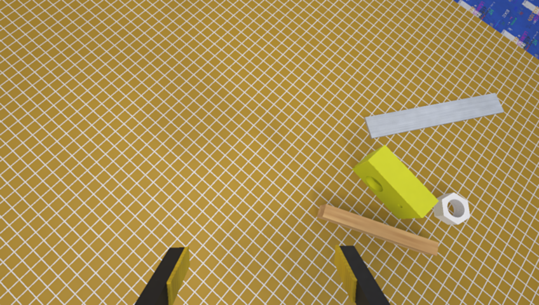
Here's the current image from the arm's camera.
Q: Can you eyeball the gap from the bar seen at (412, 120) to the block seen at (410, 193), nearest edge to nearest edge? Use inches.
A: 0.7
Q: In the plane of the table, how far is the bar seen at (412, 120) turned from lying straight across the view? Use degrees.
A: 13
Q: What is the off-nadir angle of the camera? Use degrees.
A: 16
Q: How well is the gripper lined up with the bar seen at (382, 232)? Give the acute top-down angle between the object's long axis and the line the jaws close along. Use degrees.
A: 19
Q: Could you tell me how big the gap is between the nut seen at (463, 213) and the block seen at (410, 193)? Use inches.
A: 0.8
